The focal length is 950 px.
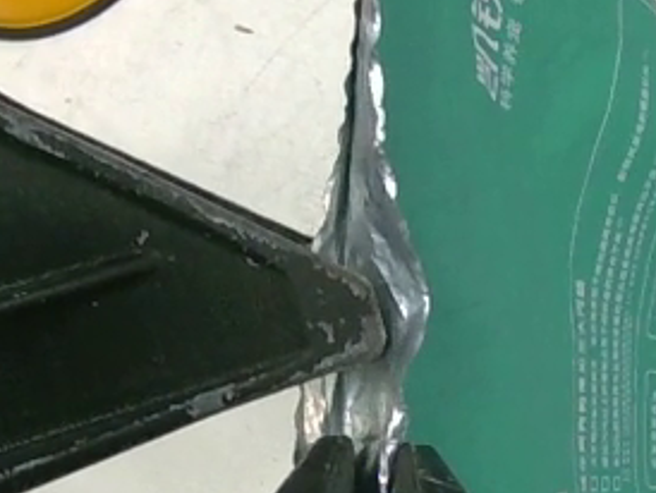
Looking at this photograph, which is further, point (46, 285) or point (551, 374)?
point (551, 374)

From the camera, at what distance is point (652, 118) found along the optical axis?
0.220 metres

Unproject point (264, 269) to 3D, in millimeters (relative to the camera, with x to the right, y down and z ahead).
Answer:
(-9, 4, 140)

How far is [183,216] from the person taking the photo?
137 millimetres

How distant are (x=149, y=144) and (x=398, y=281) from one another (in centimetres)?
47.0

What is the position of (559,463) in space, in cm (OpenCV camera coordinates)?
(4.8, 4.5, 18.9)

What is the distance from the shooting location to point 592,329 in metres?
0.207

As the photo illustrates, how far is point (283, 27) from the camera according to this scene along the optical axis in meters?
0.581

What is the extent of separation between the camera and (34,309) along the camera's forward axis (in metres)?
0.134

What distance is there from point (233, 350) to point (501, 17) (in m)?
0.086

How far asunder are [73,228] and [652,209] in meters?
0.145

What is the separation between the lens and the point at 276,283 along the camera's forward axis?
14.1 centimetres

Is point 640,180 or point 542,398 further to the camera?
point 640,180

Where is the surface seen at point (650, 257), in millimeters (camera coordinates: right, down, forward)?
(78, 3, 225)

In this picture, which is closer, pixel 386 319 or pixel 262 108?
pixel 386 319

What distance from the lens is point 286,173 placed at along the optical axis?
1.839ft

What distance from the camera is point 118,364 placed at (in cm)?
13.6

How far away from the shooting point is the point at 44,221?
134mm

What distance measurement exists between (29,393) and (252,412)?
1.344ft

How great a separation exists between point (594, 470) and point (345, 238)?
0.284 feet

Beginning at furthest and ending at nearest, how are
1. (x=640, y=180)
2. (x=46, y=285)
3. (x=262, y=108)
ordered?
(x=262, y=108)
(x=640, y=180)
(x=46, y=285)

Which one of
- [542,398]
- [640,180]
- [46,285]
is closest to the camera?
[46,285]

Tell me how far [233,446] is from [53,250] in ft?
1.370
